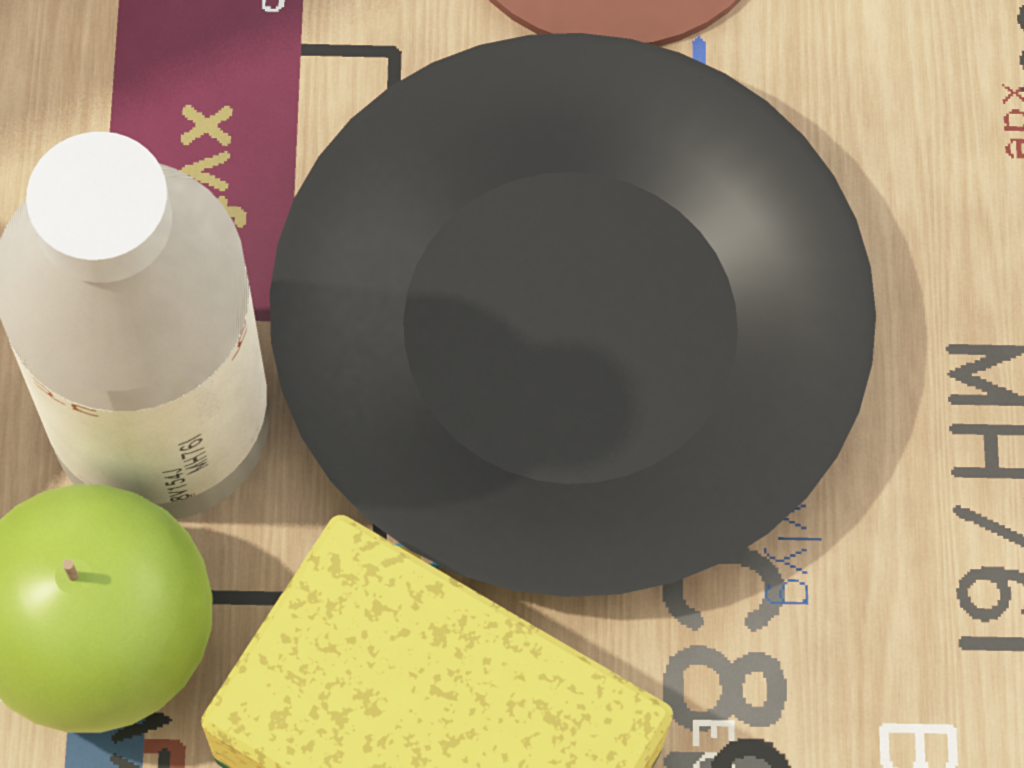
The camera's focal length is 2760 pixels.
If I'm looking through this camera, how far away is the surface at <900, 478> in centimeters? Just the number.
=> 72.6
If I'm looking through this camera, how far away is the bottle @ <135, 325> in centimeters? Just the number.
=> 61.3
If I'm looking through this camera, how far away is the sponge @ <417, 677> in centimeters? Just the number.
=> 66.2
